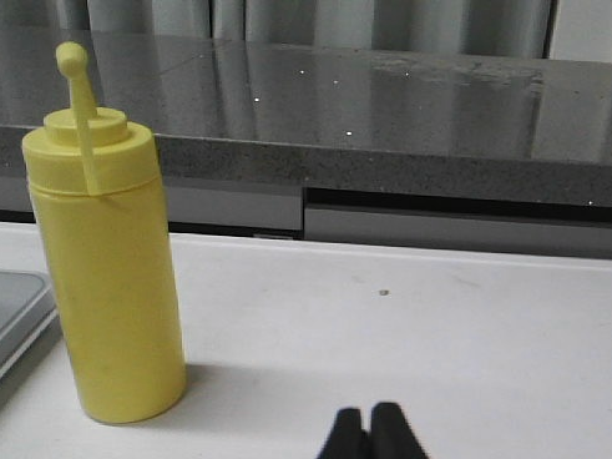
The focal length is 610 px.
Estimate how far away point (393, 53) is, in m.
1.049
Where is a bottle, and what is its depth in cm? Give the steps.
Location: (107, 270)
Edges: (70, 41), (136, 422)
Size in pixels = √((136 - 70)² + (422 - 41)²) = 387 px
Real size ≈ 20.5 cm
Distance = focal length × real size / size in pixels = 610 × 20.5 / 387 = 32.3 cm
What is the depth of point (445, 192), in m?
0.556
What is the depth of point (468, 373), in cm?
42.1
